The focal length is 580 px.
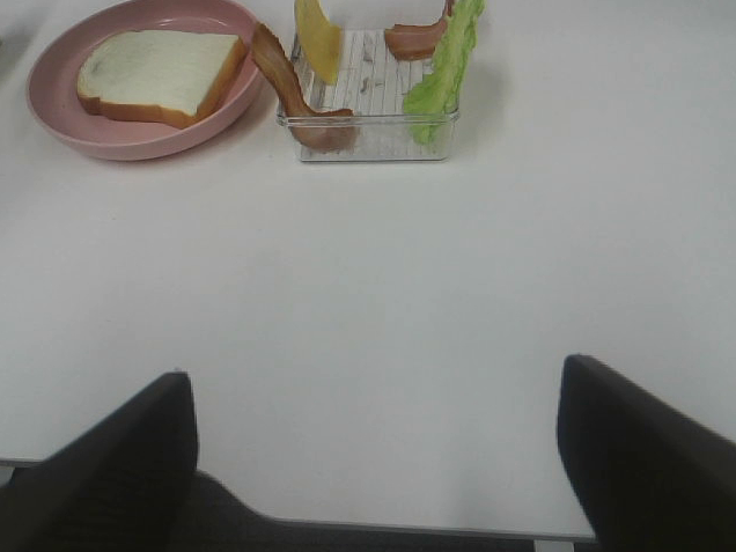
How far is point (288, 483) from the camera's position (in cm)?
31.9

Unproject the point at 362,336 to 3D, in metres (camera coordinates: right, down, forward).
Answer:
(-0.003, 0.037, 0.361)

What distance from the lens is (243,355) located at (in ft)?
1.185

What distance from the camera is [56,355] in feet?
1.223

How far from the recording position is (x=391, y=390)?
1.117 ft

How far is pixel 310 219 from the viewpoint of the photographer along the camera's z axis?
16.35 inches

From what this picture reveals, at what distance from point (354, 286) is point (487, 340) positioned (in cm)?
9.2

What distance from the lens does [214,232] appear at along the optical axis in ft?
1.365

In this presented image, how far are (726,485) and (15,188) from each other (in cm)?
50.9

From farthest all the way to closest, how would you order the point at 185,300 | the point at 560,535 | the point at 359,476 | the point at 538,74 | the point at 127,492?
the point at 538,74
the point at 185,300
the point at 359,476
the point at 560,535
the point at 127,492

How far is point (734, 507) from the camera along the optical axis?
0.068 m

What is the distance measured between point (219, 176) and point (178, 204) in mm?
38

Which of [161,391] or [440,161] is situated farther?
[440,161]

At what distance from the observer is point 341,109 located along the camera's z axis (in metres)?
0.463

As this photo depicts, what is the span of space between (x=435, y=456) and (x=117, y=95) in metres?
0.378

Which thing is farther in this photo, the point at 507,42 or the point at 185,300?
the point at 507,42

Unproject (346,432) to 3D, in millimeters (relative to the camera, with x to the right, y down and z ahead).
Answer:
(-12, 88, 330)

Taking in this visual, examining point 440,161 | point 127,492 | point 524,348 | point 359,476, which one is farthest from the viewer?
point 440,161

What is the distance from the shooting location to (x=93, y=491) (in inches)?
3.17

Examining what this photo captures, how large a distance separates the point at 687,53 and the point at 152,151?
17.21 inches

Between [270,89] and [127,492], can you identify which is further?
[270,89]

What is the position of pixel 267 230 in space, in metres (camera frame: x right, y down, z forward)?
(-0.072, -0.032, 0.413)

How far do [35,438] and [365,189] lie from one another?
262 mm
